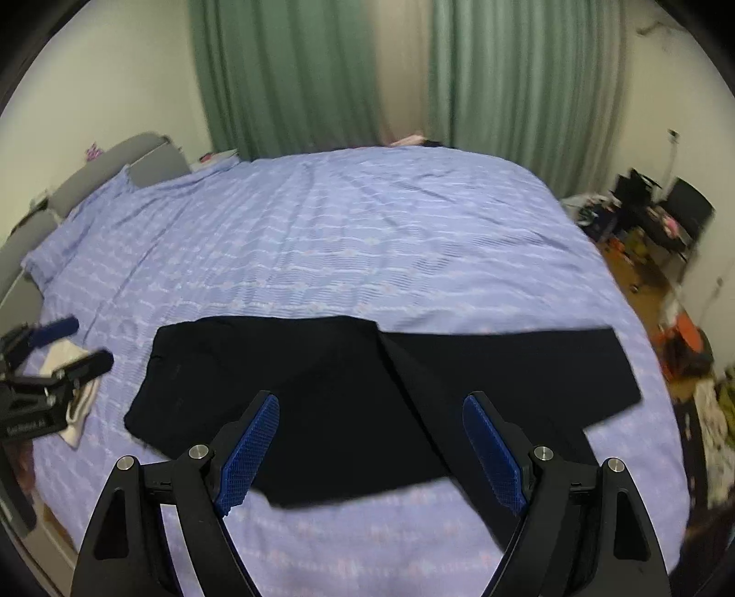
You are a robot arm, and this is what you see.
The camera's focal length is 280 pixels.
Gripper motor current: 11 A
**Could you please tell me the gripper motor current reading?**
The gripper motor current reading is 11 A.

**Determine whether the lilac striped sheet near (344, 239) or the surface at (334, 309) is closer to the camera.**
The surface at (334, 309).

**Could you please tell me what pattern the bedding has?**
The bedding has a pattern of pale, wavy stripes.

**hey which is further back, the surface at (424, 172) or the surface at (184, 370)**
The surface at (424, 172).

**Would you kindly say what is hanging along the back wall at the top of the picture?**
Curtains are hanging along the back wall.

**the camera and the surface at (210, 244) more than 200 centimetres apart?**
No.

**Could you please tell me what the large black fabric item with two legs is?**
It is a pair of black pants.

